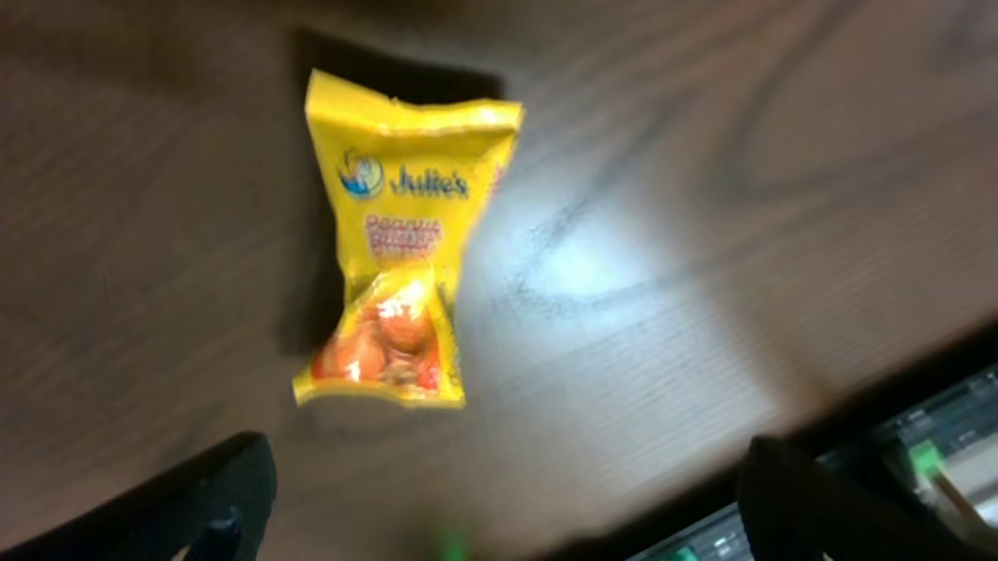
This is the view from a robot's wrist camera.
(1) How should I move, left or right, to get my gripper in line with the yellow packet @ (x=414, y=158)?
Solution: left
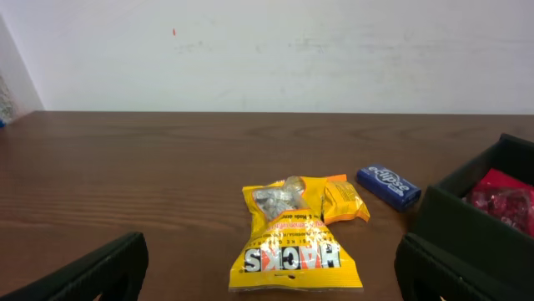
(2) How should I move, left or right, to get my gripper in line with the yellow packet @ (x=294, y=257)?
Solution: right
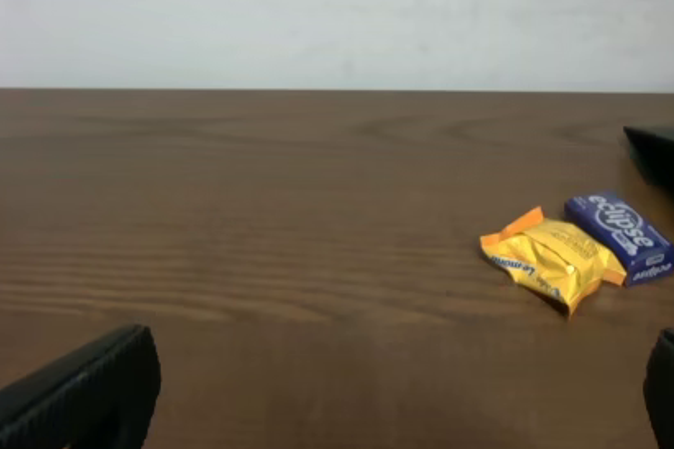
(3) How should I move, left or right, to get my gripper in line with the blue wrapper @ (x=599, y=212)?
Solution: right
